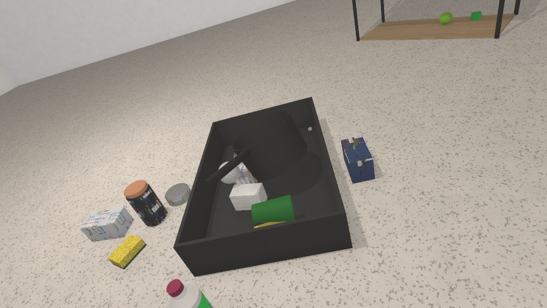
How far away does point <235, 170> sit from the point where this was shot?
About 88.3cm

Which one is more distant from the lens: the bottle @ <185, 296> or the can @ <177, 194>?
The can

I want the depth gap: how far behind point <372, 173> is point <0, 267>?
About 15.6cm

